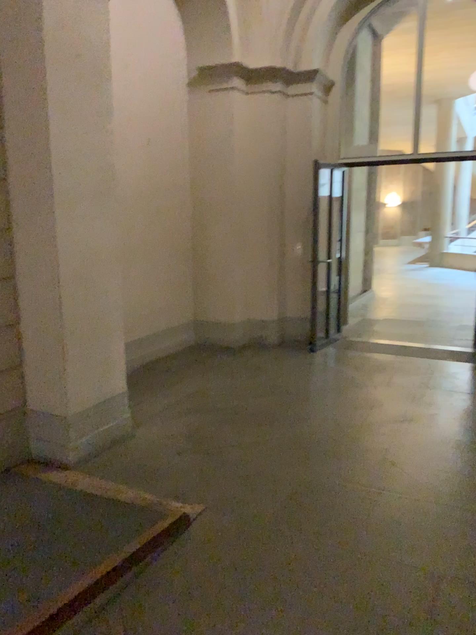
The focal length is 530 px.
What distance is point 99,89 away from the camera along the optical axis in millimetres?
3225

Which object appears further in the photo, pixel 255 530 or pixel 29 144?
pixel 29 144

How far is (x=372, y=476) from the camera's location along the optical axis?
315cm

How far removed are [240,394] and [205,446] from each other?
1.05 meters

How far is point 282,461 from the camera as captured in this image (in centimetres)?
335

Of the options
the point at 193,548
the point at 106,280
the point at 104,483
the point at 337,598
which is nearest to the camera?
the point at 337,598

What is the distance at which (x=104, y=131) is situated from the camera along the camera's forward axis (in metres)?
3.29

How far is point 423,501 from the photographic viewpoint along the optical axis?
287cm

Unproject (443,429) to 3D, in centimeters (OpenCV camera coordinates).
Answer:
(148, 82, 384)

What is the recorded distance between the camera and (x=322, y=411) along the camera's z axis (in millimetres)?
4176

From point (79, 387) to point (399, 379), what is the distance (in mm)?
2948

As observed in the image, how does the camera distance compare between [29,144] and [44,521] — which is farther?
[29,144]

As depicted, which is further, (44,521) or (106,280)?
(106,280)

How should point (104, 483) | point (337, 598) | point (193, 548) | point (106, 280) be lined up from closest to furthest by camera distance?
point (337, 598) → point (193, 548) → point (104, 483) → point (106, 280)

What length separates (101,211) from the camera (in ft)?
11.0

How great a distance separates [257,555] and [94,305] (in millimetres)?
1803

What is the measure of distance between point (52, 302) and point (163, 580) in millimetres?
1679

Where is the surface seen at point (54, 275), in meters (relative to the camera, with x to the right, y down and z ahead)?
(-1.07, -0.23, 3.09)

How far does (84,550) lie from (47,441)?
43.6 inches

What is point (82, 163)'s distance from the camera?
3162 millimetres

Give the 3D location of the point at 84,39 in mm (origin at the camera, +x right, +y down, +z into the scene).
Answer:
(-906, -1615, 3107)

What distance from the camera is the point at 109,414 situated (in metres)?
3.57

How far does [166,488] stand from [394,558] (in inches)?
50.2
